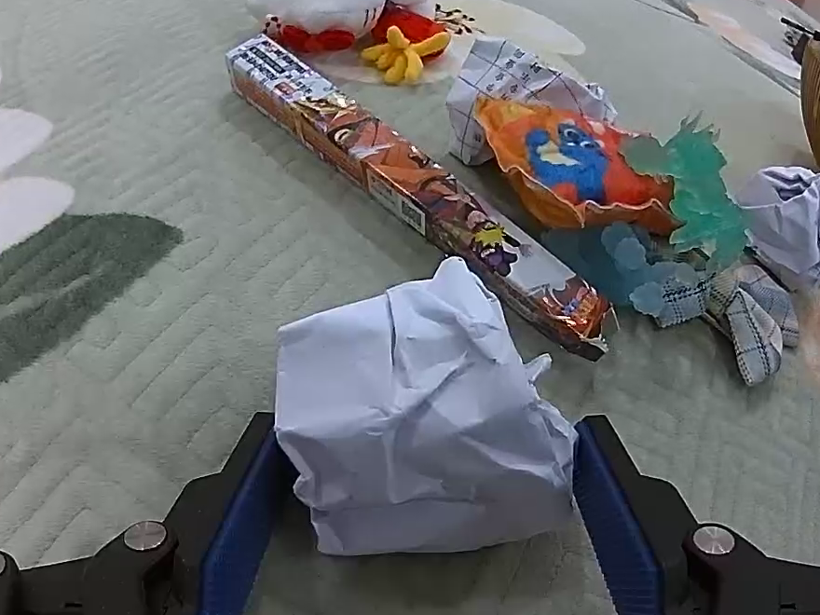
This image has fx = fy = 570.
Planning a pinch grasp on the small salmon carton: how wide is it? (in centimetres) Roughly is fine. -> ~2 cm
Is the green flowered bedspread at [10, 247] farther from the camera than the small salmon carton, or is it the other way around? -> the small salmon carton
